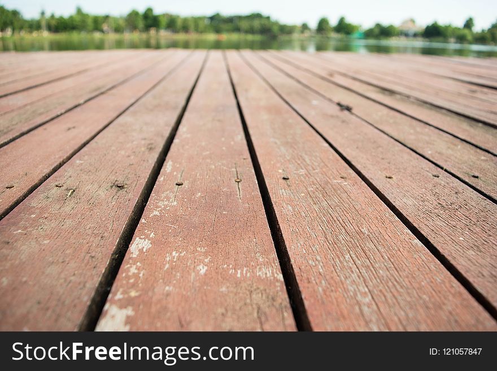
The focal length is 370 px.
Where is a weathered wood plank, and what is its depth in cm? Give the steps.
Position in the image: (203, 232)
Opposite edges: (192, 329), (219, 51)
Span in the image = sqrt((219 - 192)^2 + (329 - 51)^2) = 279 px
Real span: about 42.0 cm
Depth = focal length * real span / span in the image = 370 * 42.0 / 279 = 55.7 cm
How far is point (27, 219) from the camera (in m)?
0.609
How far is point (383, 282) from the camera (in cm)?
50.4
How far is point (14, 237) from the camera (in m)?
0.565
